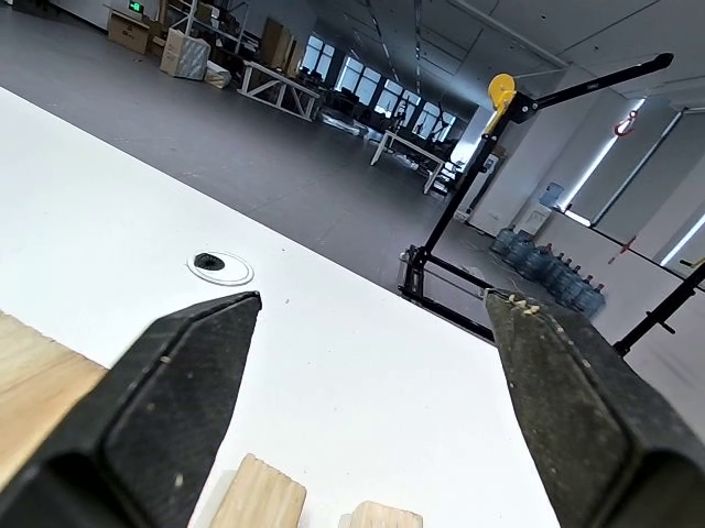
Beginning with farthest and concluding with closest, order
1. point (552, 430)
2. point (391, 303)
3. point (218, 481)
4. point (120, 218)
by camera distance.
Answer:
point (391, 303) > point (120, 218) > point (218, 481) > point (552, 430)

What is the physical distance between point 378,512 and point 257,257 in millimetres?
283

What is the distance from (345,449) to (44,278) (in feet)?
0.790

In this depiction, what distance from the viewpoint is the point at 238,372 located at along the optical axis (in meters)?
0.085

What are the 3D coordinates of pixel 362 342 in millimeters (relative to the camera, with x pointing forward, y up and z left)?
(336, -62, -5)

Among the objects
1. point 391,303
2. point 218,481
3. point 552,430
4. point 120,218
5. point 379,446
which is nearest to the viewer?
point 552,430

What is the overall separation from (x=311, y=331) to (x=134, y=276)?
0.153 metres

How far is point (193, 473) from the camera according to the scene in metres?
0.065

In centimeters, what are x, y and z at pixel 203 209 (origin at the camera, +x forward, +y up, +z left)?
(41.7, 8.9, 19.3)

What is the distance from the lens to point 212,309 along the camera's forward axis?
0.249 ft

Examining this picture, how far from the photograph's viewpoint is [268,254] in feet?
1.306

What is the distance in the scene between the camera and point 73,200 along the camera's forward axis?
316mm

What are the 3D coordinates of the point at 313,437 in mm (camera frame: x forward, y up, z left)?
(225, -105, 30)

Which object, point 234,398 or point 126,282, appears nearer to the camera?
point 234,398

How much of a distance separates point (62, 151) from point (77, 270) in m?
0.231

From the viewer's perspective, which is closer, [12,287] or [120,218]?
[12,287]

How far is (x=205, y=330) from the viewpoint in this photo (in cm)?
7.1

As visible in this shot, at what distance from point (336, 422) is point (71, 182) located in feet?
1.171

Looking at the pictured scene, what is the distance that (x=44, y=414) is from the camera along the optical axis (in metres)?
0.143

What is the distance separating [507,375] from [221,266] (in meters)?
0.310

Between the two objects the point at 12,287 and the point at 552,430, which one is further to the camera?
the point at 12,287

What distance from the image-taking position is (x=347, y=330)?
13.45 inches

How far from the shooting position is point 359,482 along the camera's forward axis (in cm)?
21.3
